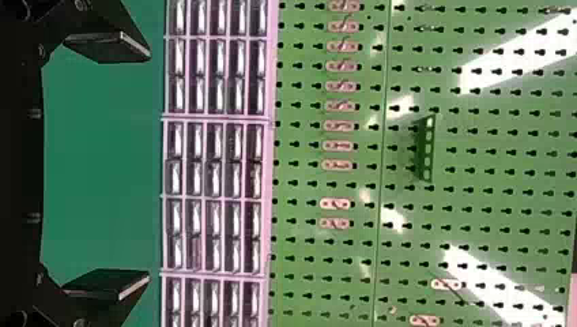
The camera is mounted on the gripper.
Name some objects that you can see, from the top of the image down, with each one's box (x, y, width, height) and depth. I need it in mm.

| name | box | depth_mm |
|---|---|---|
| silver metal part | [256, 0, 12, 35] | 584 |
| green pegboard | [271, 1, 306, 325] | 686 |
| silver metal part | [193, 40, 12, 36] | 598 |
| silver metal part | [215, 40, 11, 36] | 596 |
| silver metal part | [257, 41, 10, 37] | 592 |
| silver metal part | [235, 41, 11, 35] | 595 |
| silver metal part | [233, 78, 12, 36] | 594 |
| silver metal part | [215, 78, 10, 35] | 598 |
| silver metal part | [256, 79, 9, 35] | 596 |
| green terminal block | [415, 114, 20, 69] | 705 |
| silver metal part | [167, 123, 17, 35] | 606 |
| silver metal part | [189, 124, 15, 35] | 605 |
| silver metal part | [166, 161, 15, 34] | 606 |
| silver metal part | [188, 200, 13, 34] | 615 |
| silver metal part | [252, 240, 8, 34] | 613 |

